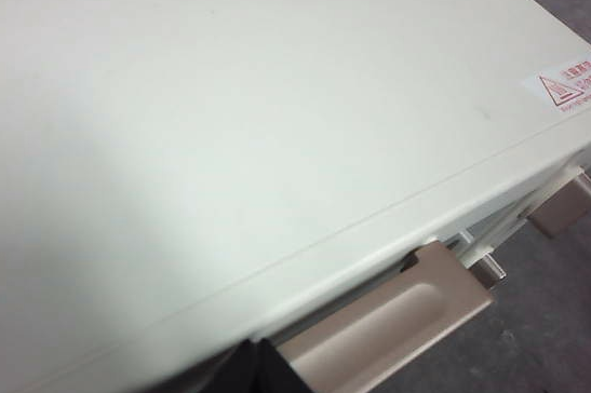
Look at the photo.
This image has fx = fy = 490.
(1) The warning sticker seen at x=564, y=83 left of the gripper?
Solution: No
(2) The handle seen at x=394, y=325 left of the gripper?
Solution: No
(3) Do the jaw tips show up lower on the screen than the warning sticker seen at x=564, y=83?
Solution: Yes.
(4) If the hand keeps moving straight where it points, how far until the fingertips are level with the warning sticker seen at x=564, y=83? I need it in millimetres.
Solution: About 103 millimetres along the axis.
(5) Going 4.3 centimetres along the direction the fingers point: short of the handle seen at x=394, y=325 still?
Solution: No
